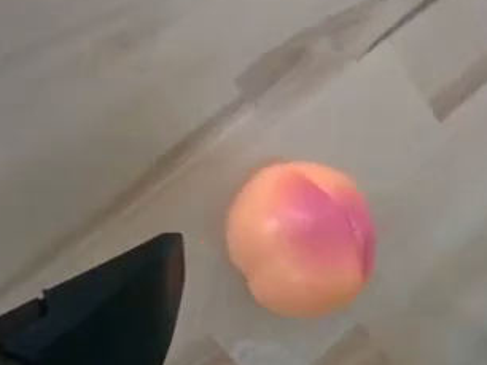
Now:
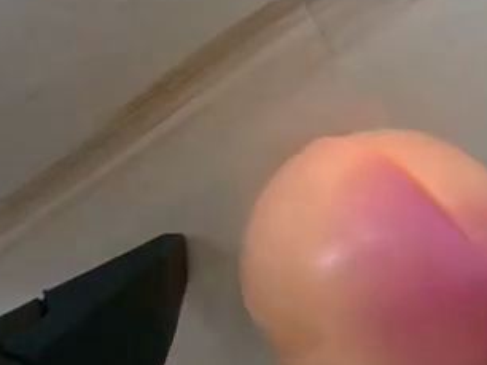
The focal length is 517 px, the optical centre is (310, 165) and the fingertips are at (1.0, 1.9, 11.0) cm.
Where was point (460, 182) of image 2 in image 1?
[334, 181]
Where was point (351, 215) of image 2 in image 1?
[280, 201]
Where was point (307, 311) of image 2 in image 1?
[261, 249]
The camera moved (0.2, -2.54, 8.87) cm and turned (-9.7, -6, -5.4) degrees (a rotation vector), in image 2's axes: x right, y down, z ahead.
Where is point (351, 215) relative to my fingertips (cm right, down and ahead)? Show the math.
In image 1: (280, 201)
Lens distortion: small
Without the rotation = (280, 201) rotated by (9.7, 6, 5.4) degrees = (335, 113)
Disparity in y = 113 - 215 = -102 px
Pixels from centre = 113 - 165 = -52 px
Depth = (focal length * move down - pixels from centre * move ahead) / disparity = (517 * (-2.54) - (-52) * 8.87) / (-102) = (-1313.18 - (-461.24)) / (-102) = -851.94 / (-102) = 8.4 cm
Right of the camera = (x - centre x) * depth / focal length = (351 - 310) * 8.4 / 517 = 0.7 cm
Down from the camera = (y - centre y) * depth / focal length = (215 - 165) * 8.4 / 517 = 0.8 cm
Offset = (right, down, depth) - fingertips = (0.7, 0.8, 8.4) - (1.0, 1.9, 11.0) = (-0.3, -1.1, -2.6) cm
Between the fingers? no
